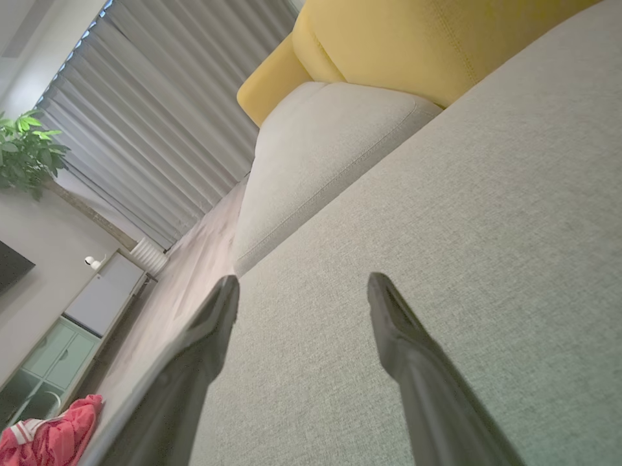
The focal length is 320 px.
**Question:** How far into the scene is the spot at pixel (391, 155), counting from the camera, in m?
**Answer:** ~0.444 m

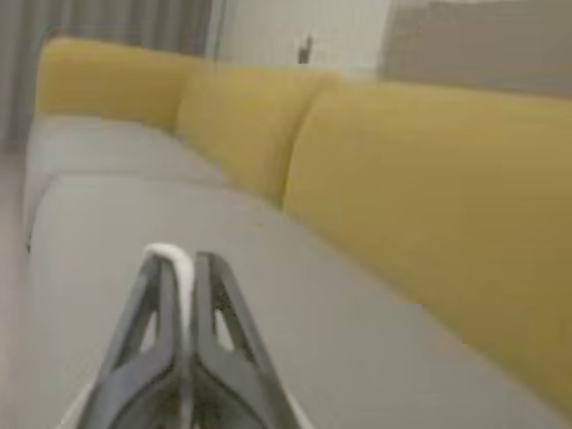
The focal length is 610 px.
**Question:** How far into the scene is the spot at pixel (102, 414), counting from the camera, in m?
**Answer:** ~0.069 m

